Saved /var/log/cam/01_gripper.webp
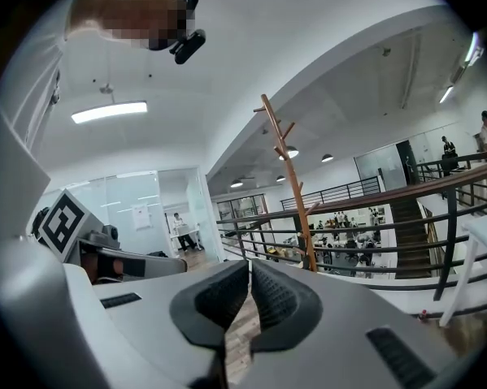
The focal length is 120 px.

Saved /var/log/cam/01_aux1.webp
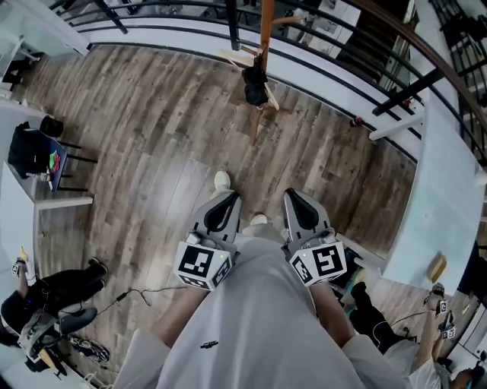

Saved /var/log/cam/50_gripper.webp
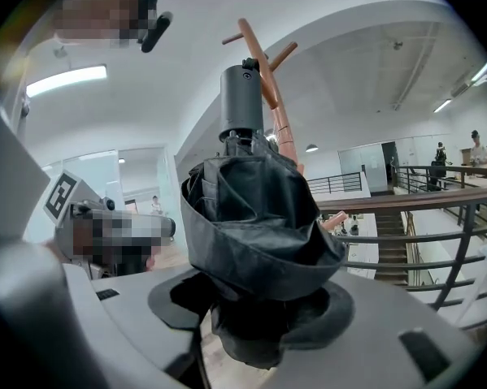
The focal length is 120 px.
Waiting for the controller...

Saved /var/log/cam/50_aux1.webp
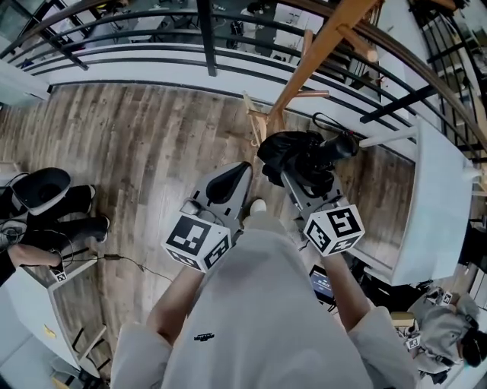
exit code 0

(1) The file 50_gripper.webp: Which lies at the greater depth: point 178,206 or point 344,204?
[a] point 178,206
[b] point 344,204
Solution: [a]
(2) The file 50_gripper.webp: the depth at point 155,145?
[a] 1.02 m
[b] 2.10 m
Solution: [b]
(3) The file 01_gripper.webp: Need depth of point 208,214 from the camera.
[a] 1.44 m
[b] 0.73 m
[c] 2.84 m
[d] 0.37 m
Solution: [c]
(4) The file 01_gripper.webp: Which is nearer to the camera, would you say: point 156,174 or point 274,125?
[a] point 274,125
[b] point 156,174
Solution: [a]
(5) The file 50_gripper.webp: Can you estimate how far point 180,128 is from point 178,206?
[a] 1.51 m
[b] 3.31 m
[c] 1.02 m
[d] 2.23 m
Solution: [a]
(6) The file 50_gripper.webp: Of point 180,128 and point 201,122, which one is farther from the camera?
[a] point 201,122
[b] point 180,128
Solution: [b]
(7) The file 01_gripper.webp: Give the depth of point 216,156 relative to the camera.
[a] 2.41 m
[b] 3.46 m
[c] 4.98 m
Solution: [a]
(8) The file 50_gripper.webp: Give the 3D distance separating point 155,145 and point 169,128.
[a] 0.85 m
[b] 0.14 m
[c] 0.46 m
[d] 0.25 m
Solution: [c]
